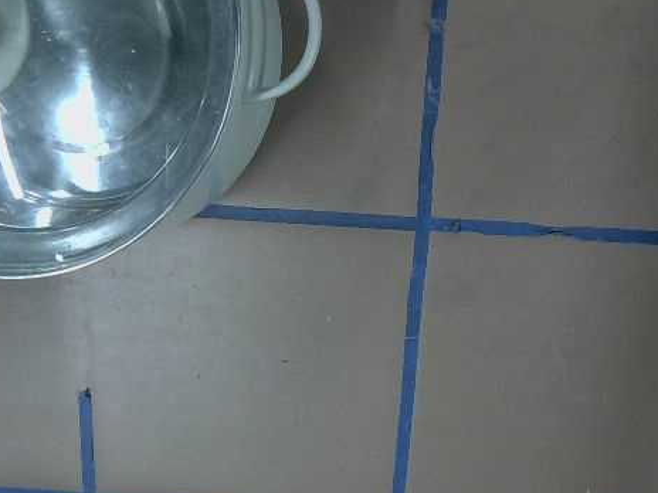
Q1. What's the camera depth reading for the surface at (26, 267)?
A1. approx. 33.6 cm

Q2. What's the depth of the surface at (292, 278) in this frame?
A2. approx. 46.7 cm

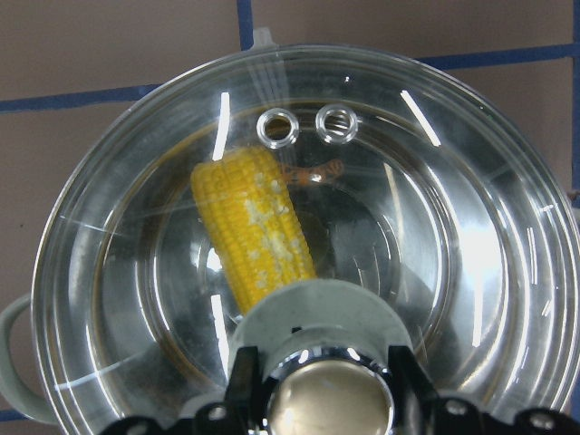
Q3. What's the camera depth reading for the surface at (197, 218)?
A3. approx. 24.7 cm

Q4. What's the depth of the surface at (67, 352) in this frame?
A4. approx. 18.9 cm

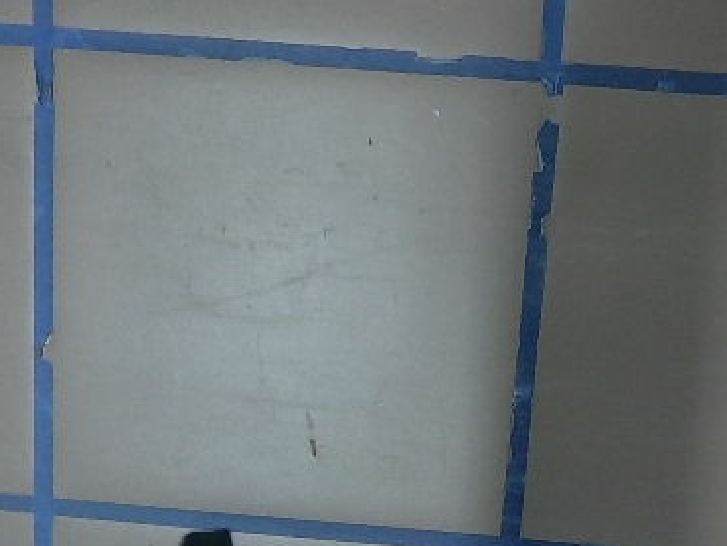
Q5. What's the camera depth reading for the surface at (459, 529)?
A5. approx. 46.3 cm

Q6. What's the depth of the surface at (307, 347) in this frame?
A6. approx. 44.8 cm

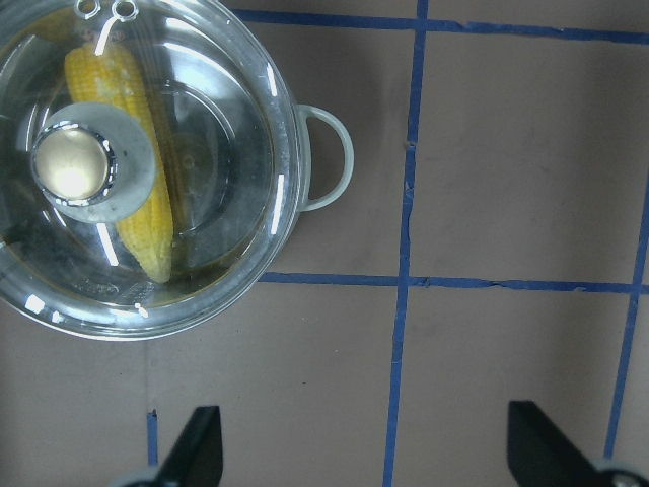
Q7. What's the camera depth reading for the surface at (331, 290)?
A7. approx. 45.4 cm

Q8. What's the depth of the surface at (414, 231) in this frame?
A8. approx. 44.7 cm

